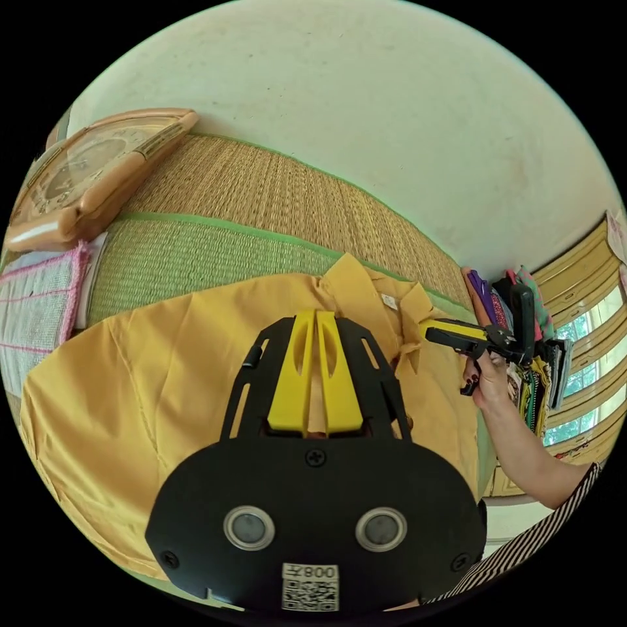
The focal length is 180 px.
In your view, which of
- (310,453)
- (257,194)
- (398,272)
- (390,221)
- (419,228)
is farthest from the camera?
(419,228)

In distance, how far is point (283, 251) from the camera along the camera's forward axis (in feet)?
0.830

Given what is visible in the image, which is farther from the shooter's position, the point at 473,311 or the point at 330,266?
the point at 473,311

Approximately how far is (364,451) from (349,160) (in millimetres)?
604

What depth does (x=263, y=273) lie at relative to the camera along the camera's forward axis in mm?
228

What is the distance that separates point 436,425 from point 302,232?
455 millimetres

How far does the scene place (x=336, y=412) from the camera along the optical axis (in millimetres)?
65

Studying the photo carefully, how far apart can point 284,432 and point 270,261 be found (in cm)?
22.1

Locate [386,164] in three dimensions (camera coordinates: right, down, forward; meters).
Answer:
(0.203, -0.452, 0.400)

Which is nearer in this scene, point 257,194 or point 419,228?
point 257,194

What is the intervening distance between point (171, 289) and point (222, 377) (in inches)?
4.48

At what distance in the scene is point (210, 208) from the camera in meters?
0.219

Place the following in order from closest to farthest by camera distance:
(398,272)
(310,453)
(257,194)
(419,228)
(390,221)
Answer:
(310,453), (257,194), (398,272), (390,221), (419,228)

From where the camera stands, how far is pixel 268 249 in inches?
9.59

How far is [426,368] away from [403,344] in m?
0.086

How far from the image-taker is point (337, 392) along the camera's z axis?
7.3cm

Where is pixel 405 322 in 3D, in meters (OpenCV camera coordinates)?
(0.164, 0.007, 0.320)

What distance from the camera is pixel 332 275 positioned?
0.252 metres

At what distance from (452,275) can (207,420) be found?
38.05 inches

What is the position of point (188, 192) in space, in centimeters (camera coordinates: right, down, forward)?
(-20.6, -20.0, 20.6)

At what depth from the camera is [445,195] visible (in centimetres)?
47.4

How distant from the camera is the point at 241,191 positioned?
0.258m
